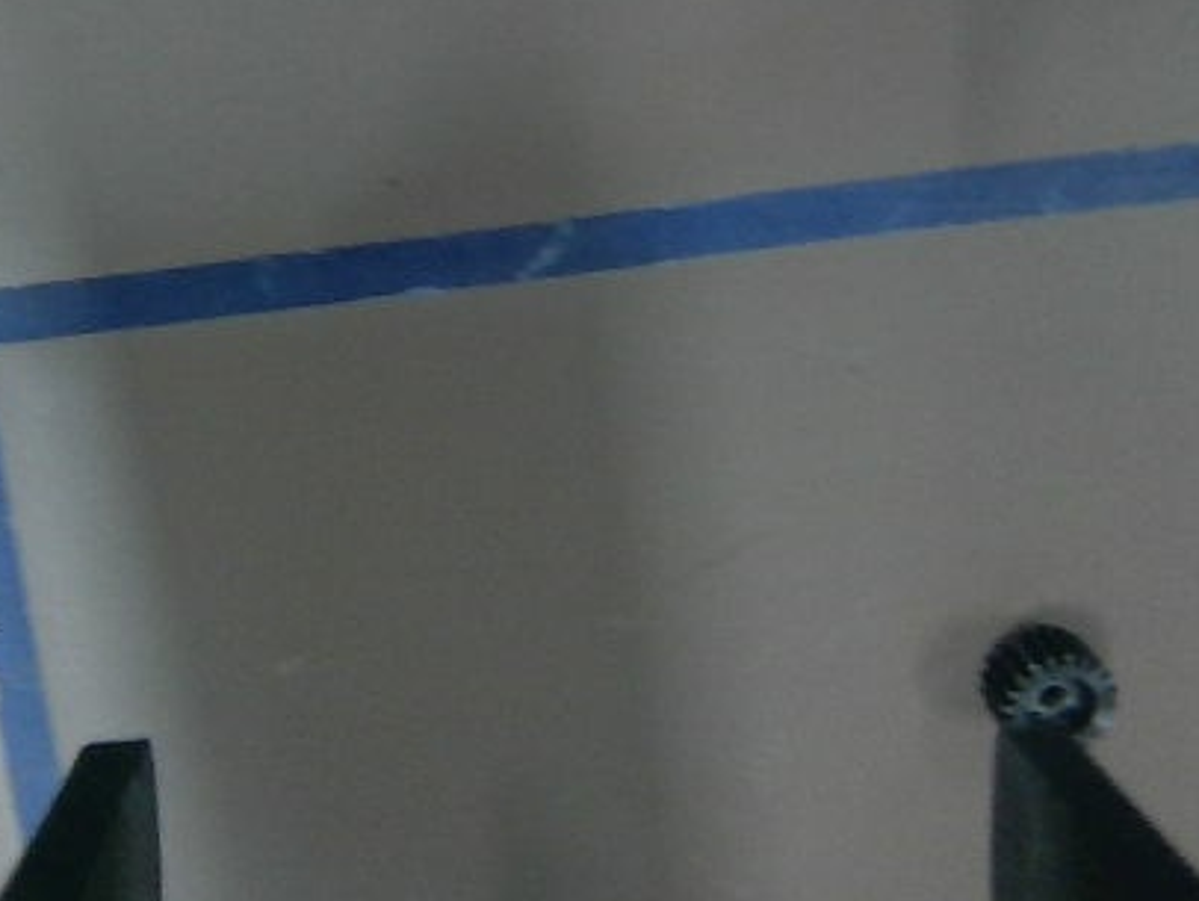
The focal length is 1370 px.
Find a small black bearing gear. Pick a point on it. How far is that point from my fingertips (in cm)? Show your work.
Where the fingertips would meet: at (565, 761), depth: about 16.0 cm
Small black bearing gear: at (1046, 680), depth: about 24.4 cm
Ahead = object depth - fingertip depth = 24.4 - 16.0 = 8.4 cm
Right of the fingertips: about 9.2 cm
Down from the fingertips: about 1.6 cm
Distance = sqrt(ahead^2 + right^2 + down^2) = sqrt(8.4^2 + 9.2^2 + 1.6^2) = 12.6 cm
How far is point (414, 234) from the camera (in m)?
0.225
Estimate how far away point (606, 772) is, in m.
0.252
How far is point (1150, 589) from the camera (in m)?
0.245
